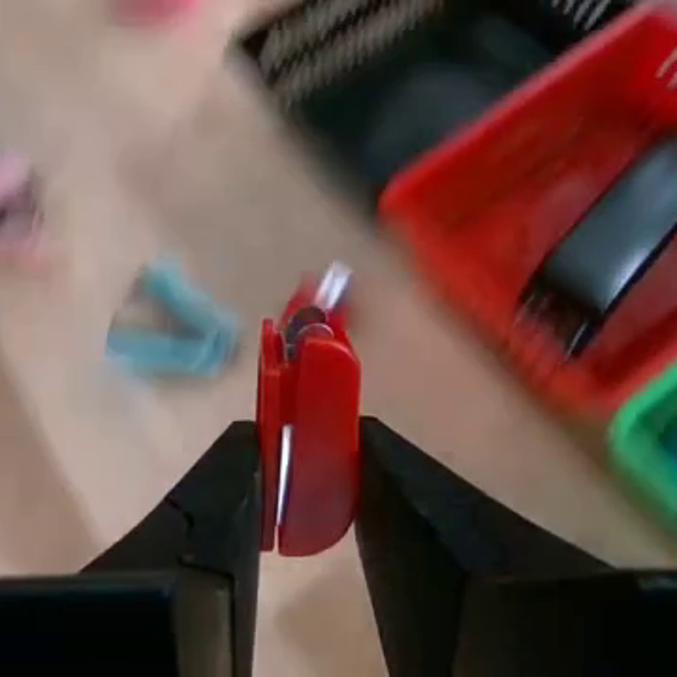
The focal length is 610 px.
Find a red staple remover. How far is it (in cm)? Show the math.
Position in the image: (307, 410)
Edges: (258, 409), (358, 410)
Apparent size = √((358 - 258)² + (410 - 409)²) = 100 px
Actual size ≈ 1.5 cm
Distance = focal length · actual size / apparent size = 610 · 1.5 / 100 = 9.2 cm
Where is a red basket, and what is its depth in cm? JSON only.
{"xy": [491, 198], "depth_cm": 28.0}
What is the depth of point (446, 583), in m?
0.06
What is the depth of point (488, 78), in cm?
31.9
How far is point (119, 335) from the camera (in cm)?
28.9
